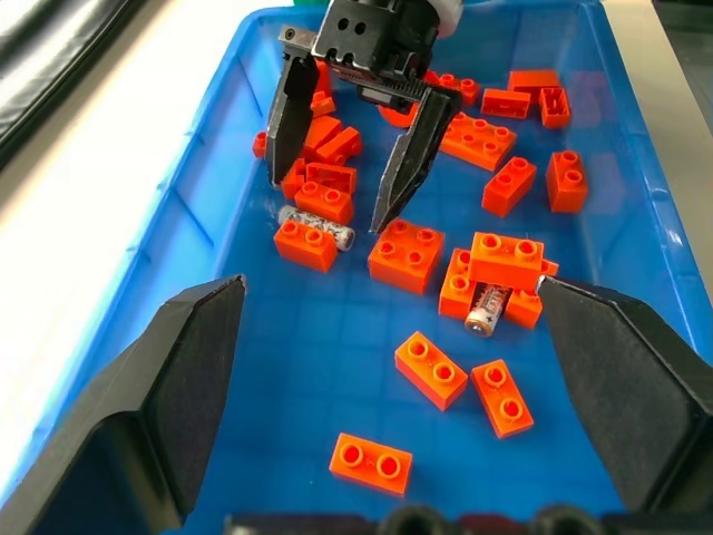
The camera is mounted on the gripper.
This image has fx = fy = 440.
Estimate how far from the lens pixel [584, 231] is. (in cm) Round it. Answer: It's roughly 23 centimeters from the lens.
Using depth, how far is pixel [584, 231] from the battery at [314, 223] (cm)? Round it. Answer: 14 centimeters
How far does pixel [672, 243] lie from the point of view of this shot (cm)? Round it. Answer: Maybe 16 centimeters.
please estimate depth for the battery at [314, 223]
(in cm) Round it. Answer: 24 centimeters from the camera.
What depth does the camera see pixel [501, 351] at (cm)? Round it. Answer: That's 20 centimeters.
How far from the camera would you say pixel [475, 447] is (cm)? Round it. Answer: It's roughly 18 centimeters from the lens.
